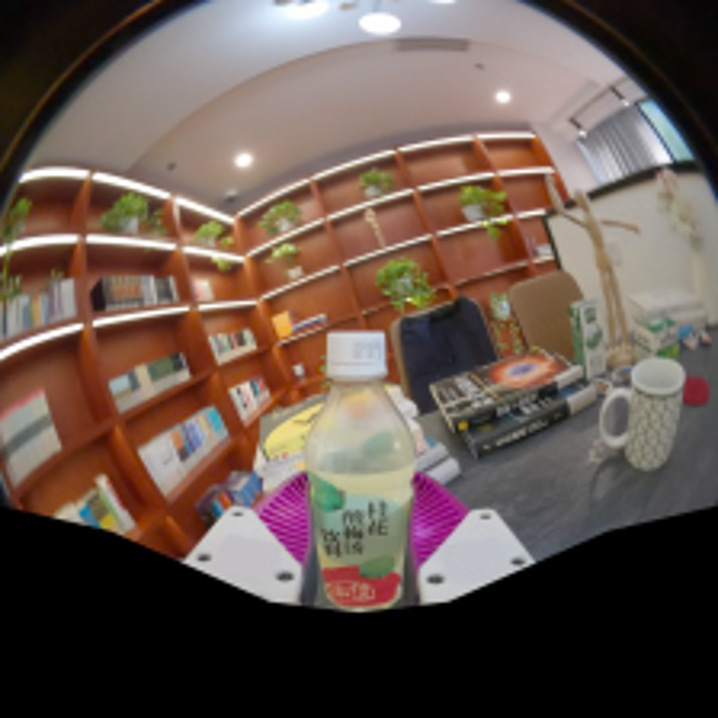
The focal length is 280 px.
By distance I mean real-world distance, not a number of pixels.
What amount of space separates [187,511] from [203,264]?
1.958 meters

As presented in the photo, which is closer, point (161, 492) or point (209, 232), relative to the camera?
point (161, 492)

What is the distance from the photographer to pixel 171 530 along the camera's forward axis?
3.108 feet

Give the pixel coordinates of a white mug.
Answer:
(645, 411)

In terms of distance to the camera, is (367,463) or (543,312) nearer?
(367,463)

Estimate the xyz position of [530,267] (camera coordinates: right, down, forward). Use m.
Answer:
(1.477, -0.782, 2.020)

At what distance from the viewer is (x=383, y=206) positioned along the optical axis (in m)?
2.220

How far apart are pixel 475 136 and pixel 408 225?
1186 millimetres

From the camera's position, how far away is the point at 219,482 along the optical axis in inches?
62.81

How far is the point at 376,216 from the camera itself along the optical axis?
225.3 centimetres

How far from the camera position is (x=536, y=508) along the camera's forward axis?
0.199m

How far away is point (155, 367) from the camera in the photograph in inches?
51.96

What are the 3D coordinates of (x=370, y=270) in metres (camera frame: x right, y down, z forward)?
(0.082, -0.758, 2.375)

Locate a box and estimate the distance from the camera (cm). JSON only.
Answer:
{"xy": [588, 338], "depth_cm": 34.0}

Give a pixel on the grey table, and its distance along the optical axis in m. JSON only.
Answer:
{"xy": [562, 498], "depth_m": 0.190}

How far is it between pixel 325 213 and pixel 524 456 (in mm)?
2333

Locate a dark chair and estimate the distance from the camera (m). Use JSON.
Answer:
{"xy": [437, 341], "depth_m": 0.980}

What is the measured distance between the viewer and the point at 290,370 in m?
2.653

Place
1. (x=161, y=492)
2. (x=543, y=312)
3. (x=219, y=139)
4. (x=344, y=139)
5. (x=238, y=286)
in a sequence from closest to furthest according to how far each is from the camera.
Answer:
(x=543, y=312), (x=161, y=492), (x=219, y=139), (x=344, y=139), (x=238, y=286)

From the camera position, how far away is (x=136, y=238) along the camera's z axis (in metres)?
1.110

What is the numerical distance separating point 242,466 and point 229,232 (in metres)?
2.165
